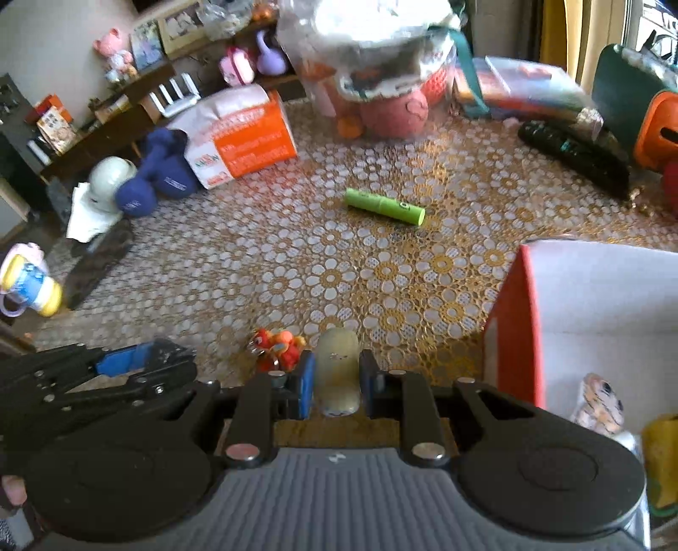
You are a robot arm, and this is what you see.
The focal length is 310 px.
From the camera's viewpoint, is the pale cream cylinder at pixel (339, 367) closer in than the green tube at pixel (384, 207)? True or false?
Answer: True.
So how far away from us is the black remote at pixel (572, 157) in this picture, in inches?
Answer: 10.8 in.
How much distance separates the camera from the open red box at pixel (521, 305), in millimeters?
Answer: 133 mm.
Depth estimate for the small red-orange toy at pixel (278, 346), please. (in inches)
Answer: 9.4 in.
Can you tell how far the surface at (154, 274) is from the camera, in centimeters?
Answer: 33.6 cm.
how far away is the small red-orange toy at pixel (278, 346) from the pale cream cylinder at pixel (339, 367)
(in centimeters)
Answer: 12.4 cm.
